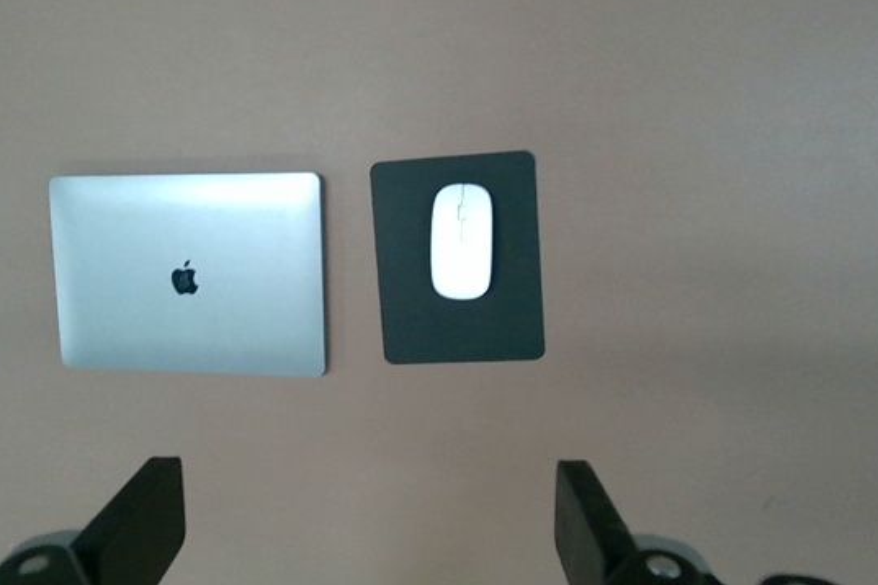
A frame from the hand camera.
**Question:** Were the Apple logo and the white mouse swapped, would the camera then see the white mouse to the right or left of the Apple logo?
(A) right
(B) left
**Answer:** B

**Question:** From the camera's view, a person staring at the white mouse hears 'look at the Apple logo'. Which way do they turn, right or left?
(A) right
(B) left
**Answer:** B

